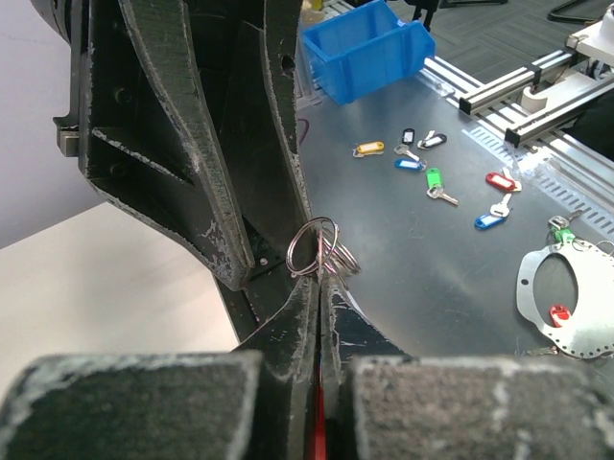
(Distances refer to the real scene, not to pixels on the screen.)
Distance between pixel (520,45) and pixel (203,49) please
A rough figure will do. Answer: 2691 millimeters
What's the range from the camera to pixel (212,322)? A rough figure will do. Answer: 590 millimeters
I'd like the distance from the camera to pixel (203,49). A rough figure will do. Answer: 164 millimeters
